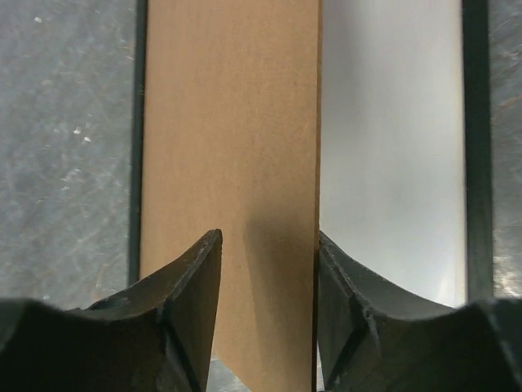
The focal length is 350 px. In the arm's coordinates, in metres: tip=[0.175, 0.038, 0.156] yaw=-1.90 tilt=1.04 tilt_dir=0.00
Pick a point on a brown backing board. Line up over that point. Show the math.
Brown backing board: pixel (232, 140)
Where the gripper would land: (272, 236)
Error right in the picture ≈ -0.038 m
Error up in the picture ≈ 0.052 m
Picture right, in the arm's axes = (cos(yaw), sin(yaw)) = (cos(-1.90), sin(-1.90)) = (-0.323, -0.946)
Picture up, in the arm's axes = (-sin(yaw), cos(yaw)) = (0.946, -0.323)
Move = error right × picture right + error up × picture up = -0.038 × (-0.323, -0.946) + 0.052 × (0.946, -0.323) = (0.061, 0.019) m
Target = tip + move = (0.175, 0.038) + (0.061, 0.019) = (0.236, 0.057) m
Length of the move = √(0.061² + 0.019²) = 0.064 m
Lined up already (within 0.02 m)? 0.064 ≥ 0.02, so no
